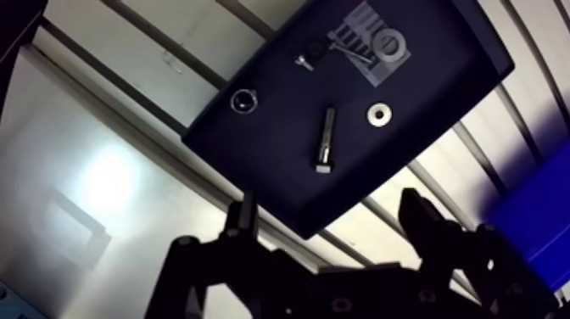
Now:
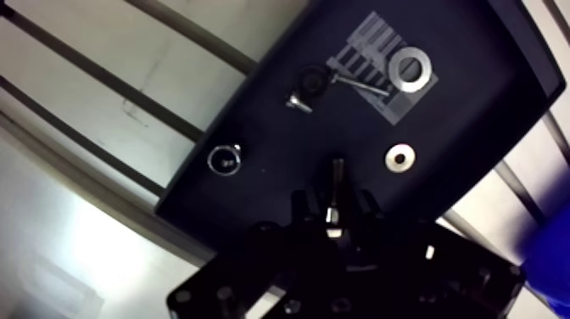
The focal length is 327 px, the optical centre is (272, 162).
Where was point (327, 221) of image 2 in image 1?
[318, 159]
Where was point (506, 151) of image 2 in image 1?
[463, 113]
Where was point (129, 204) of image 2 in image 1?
[153, 142]
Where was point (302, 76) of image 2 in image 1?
[308, 43]
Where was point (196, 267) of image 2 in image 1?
[204, 200]
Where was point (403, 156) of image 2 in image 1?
[382, 113]
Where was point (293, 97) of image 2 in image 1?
[300, 57]
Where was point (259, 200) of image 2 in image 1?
[265, 140]
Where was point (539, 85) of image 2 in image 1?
[491, 64]
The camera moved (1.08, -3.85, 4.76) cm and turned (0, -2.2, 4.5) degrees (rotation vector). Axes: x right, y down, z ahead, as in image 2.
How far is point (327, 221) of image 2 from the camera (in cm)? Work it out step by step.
In image 1: (318, 159)
Lens distortion: small
With the camera's turn undone = (318, 159) rotated by (0, 2.2, -4.5) degrees = (330, 155)
Disparity in y = 155 - 221 = -66 px
Pixels from centre = 155 - 162 = -7 px
Depth = (focal length * move down - pixels from centre * move ahead) / disparity = (327 * (-3.85) - (-7) * 4.76) / (-66) = (-1258.95 - (-33.32)) / (-66) = -1225.63 / (-66) = 18.6 cm
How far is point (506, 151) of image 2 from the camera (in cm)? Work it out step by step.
In image 1: (463, 113)
Lens distortion: too large to triangulate
Depth by eye ~ 14.1 cm
